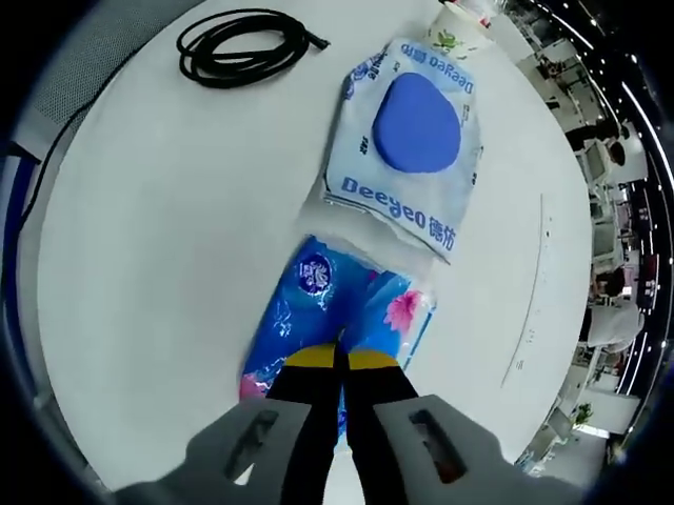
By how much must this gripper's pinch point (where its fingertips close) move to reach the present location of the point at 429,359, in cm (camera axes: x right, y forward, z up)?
(6.0, 2.6, -3.5)

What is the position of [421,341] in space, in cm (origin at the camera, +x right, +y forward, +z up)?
(6.2, 15.2, -7.2)

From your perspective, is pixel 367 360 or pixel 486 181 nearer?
pixel 367 360

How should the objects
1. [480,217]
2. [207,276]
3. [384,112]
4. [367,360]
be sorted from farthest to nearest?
1. [480,217]
2. [384,112]
3. [207,276]
4. [367,360]

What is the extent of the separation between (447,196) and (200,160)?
0.174 meters

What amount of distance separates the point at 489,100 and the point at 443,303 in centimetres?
28.8

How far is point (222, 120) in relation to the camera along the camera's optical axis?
4.63 inches

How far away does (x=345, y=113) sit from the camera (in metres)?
0.135

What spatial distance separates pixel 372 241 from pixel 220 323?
4.28 inches

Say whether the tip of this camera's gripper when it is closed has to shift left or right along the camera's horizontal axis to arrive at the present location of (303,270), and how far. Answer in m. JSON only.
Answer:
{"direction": "left", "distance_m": 0.032}

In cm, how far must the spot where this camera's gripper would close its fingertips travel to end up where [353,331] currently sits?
2.3

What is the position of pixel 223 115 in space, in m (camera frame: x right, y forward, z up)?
(-0.081, 0.118, 0.092)

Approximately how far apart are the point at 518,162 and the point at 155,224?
39.0cm

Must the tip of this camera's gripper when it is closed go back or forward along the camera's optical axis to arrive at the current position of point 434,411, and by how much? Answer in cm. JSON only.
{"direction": "back", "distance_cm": 7.9}

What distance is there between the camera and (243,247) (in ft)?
0.395

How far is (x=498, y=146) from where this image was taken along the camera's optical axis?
7.90 inches

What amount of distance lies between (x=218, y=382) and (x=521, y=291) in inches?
12.32

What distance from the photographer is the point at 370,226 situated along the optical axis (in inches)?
5.65

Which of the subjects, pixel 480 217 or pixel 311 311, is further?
pixel 480 217

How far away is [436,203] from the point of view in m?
0.148

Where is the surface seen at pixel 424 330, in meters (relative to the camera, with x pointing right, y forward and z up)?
(0.064, 0.153, -0.063)

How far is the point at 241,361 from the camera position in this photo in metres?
0.115

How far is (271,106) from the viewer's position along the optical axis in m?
0.128

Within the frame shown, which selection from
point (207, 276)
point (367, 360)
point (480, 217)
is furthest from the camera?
point (480, 217)

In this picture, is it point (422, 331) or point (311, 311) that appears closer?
point (311, 311)

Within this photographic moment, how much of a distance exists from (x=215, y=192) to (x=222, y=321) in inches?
3.06

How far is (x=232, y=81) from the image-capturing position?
0.113 metres
